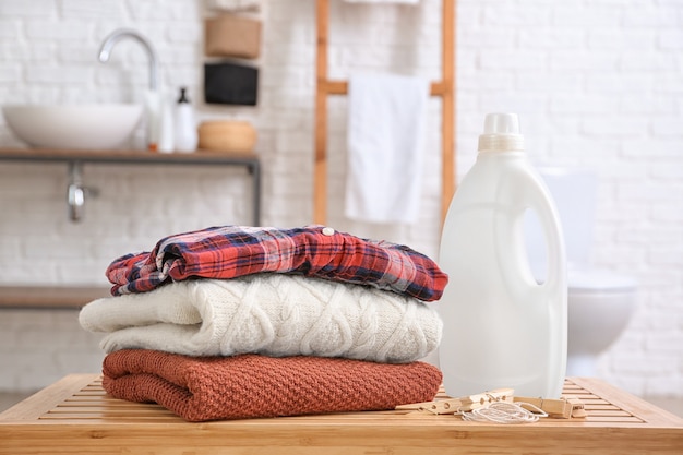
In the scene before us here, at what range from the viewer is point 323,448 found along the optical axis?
77 centimetres

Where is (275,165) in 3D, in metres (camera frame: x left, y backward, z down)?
(0.23, -3.17, -0.22)

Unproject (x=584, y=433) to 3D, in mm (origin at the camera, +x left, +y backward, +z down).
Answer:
(-208, -787, 177)

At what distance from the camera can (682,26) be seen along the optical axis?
10.7 feet

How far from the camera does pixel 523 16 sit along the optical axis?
3.23 m

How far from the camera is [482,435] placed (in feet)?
2.57

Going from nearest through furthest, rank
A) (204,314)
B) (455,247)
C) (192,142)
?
1. (204,314)
2. (455,247)
3. (192,142)

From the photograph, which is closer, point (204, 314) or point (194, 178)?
point (204, 314)

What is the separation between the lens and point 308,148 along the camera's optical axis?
10.4ft

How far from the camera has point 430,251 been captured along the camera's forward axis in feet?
10.5

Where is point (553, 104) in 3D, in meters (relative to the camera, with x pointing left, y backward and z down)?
(-0.75, -3.23, -0.43)

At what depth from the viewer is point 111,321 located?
0.96 metres

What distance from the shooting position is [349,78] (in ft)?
9.90

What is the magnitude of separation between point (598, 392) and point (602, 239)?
7.58 ft

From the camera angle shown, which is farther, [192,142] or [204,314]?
[192,142]

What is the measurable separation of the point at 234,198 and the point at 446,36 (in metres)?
0.90

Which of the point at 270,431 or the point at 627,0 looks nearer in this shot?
the point at 270,431

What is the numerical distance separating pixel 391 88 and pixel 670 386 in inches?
56.5

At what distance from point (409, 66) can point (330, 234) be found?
245cm

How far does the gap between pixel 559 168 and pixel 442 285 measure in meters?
2.23

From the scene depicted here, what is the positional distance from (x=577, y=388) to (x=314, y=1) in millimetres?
2388

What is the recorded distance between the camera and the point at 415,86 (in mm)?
3010

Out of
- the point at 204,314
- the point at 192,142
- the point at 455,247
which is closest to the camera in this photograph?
the point at 204,314
